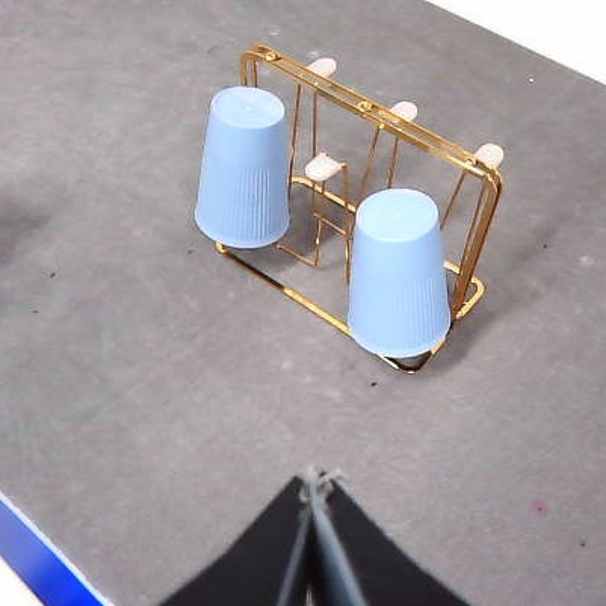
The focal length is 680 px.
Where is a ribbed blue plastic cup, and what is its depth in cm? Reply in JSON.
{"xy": [241, 203], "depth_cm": 52.3}
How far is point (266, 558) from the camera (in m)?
0.10
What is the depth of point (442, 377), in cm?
56.4
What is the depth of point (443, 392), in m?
0.56
